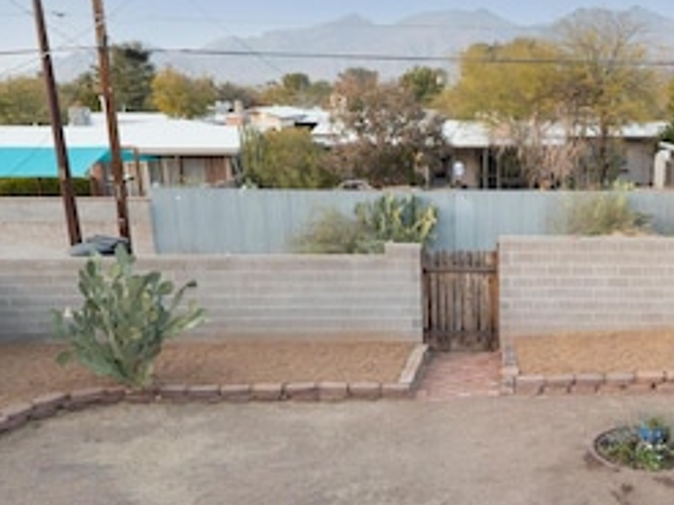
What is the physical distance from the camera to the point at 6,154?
28.2 m

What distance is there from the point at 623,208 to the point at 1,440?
9682mm

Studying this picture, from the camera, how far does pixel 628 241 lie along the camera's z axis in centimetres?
1006

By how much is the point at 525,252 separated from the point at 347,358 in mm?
2745

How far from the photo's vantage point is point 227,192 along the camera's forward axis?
50.5 ft

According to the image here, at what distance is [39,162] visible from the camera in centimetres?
2675

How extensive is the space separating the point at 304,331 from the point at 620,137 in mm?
18298

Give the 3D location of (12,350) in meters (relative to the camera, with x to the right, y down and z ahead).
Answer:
(-4.03, 1.32, 11.38)

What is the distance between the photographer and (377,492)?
22.0ft

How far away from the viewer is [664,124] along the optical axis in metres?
26.5

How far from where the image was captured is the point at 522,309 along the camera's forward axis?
10.6m

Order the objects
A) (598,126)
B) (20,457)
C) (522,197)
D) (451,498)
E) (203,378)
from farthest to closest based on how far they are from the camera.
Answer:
(598,126) > (522,197) > (203,378) > (20,457) > (451,498)

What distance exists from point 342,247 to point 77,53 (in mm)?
6571

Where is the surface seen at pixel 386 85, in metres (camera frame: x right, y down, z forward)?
(1.79, -5.48, 27.18)

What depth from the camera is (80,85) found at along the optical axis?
61.6 metres

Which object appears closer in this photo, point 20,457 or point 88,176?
point 20,457

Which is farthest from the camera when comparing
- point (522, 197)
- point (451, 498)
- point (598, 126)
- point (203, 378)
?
point (598, 126)

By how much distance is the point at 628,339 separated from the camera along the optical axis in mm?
9926

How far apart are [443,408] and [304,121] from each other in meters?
33.6

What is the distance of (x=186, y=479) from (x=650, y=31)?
2547cm

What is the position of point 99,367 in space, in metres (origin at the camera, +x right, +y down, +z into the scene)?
(-2.48, 1.28, 9.35)
